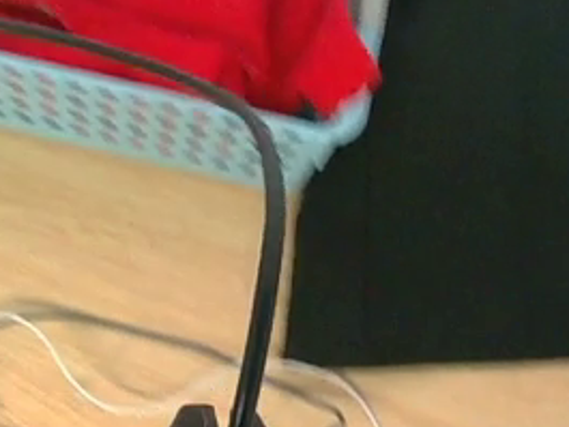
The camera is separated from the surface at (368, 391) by 0.43 m.
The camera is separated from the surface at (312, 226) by 0.45 m.
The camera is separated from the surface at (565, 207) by 0.47 m.
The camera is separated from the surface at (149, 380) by 0.41 m.
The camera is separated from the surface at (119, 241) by 0.44 m.
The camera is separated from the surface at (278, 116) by 0.42 m.
